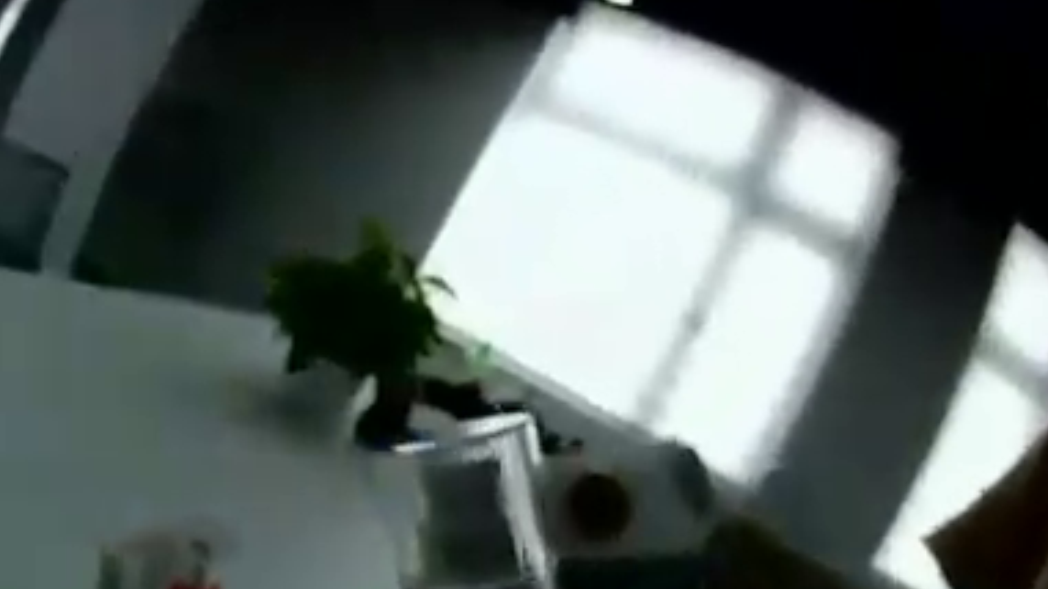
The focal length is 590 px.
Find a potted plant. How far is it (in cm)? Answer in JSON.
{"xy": [353, 317], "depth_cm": 105.3}
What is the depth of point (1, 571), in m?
0.34
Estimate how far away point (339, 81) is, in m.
2.64
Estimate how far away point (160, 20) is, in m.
2.12
